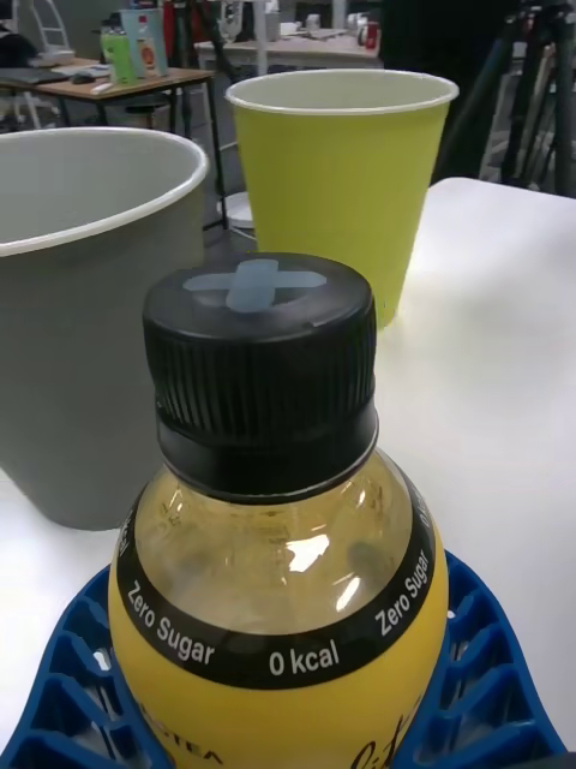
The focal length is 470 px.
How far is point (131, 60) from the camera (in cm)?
201.4
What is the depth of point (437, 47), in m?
1.450
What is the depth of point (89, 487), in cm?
31.8
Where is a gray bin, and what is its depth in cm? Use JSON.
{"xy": [81, 236], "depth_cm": 19.7}
